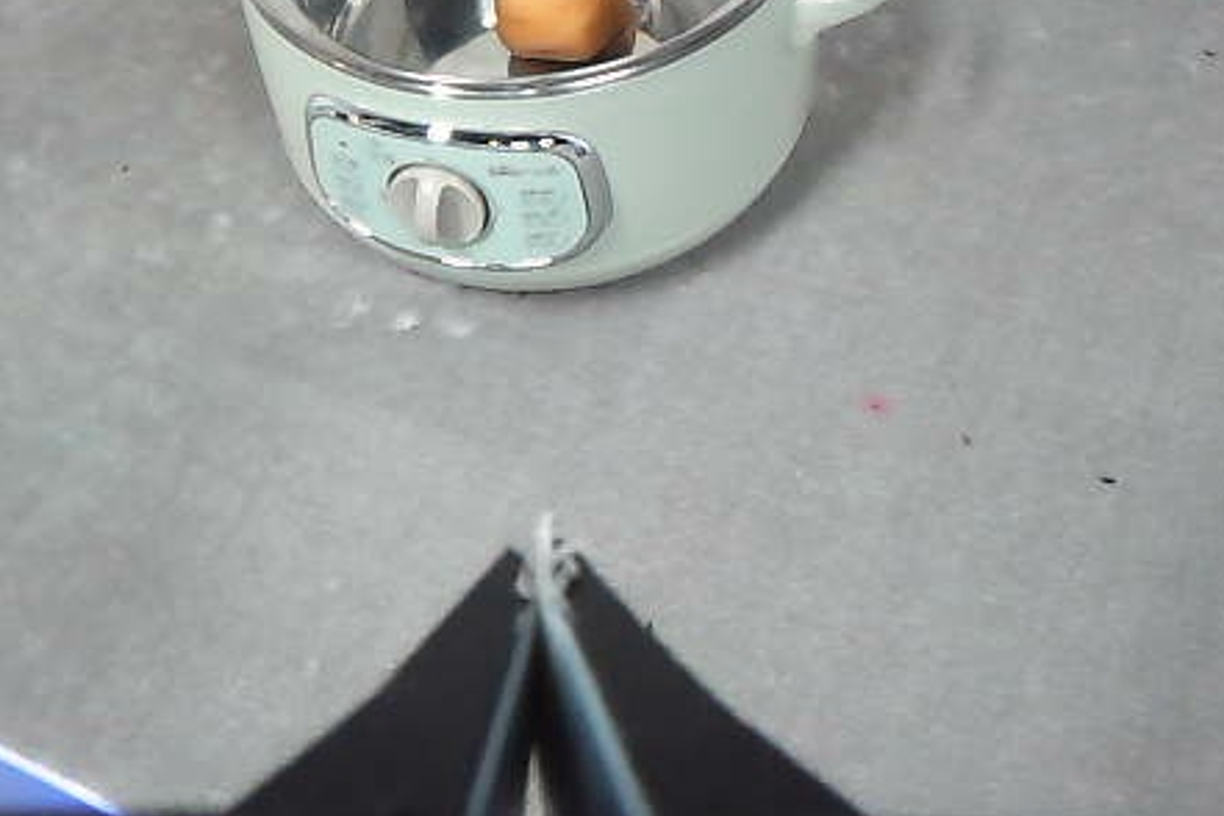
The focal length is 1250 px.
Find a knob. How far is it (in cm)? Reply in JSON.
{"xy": [434, 198], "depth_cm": 46.3}
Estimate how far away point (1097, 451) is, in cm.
48.3
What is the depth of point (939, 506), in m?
0.475
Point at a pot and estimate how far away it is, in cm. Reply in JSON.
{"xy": [489, 170], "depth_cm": 45.4}
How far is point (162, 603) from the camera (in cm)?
48.2
